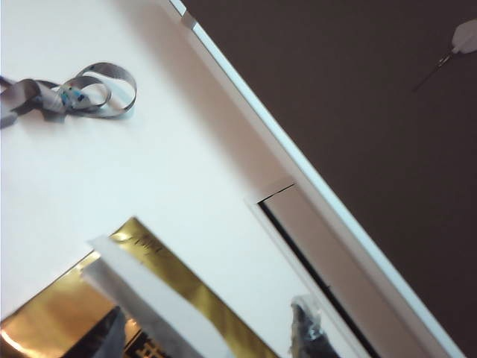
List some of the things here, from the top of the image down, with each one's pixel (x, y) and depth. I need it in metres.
1. gray ribbon: [55, 101]; 0.273 m
2. gold foil packet: [59, 316]; 0.154 m

